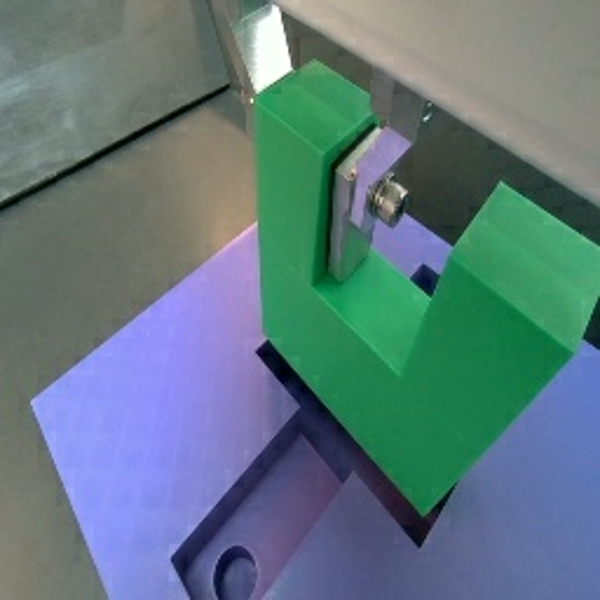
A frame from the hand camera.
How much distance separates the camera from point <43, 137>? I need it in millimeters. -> 366 millimeters
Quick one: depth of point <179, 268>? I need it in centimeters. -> 30.6 centimeters
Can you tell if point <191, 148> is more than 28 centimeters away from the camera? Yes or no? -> yes
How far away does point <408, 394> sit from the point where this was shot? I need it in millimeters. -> 128 millimeters
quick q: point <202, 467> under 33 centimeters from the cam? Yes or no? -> yes
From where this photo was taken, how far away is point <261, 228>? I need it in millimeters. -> 149 millimeters
